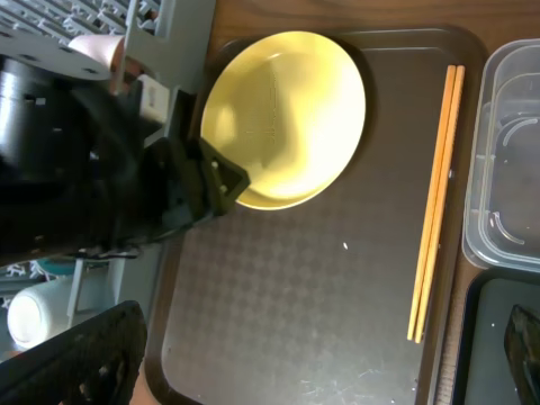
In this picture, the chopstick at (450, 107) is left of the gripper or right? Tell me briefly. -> The answer is right.
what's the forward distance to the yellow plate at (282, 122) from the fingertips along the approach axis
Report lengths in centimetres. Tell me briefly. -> Still 30.9 cm.
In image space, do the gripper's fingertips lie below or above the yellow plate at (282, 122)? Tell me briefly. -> The gripper's fingertips appear below the yellow plate at (282, 122) in the image.
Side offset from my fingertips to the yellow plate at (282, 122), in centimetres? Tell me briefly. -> Roughly 4.2 cm left for the yellow plate at (282, 122).
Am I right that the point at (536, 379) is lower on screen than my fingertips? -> Yes.
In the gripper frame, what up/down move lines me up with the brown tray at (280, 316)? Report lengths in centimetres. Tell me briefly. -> Move the gripper 17.4 cm down.
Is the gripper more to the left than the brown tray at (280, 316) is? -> no
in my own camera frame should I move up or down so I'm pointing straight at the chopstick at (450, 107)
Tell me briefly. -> Up, toward the chopstick at (450, 107).
